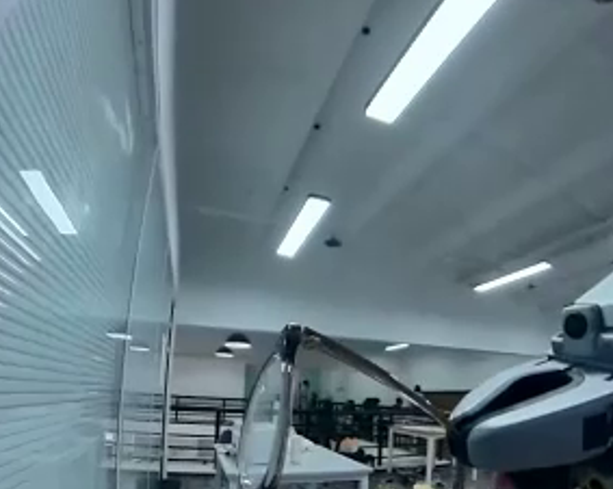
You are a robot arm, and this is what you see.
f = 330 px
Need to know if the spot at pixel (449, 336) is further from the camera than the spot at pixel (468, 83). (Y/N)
Y.
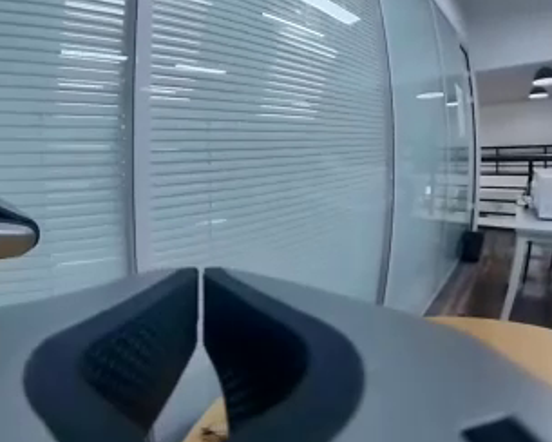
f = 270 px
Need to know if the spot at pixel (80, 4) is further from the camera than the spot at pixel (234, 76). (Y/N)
N.
